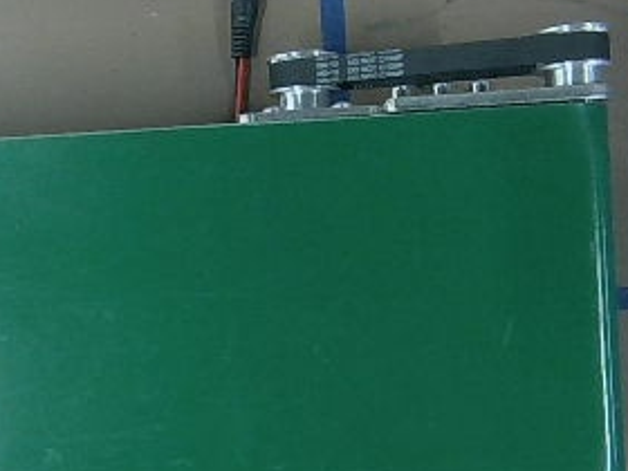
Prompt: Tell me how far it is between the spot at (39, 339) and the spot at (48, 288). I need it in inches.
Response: I'd say 0.7 inches.

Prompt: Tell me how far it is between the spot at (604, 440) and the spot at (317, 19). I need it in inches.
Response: I'd say 8.0 inches.

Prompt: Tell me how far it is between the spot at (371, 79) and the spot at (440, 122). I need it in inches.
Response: I'd say 1.3 inches.

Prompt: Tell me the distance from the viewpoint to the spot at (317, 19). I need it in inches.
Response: Roughly 17.1 inches.

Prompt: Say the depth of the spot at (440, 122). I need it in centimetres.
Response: I'd say 37.1 centimetres.

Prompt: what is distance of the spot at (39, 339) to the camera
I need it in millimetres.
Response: About 364 millimetres from the camera.

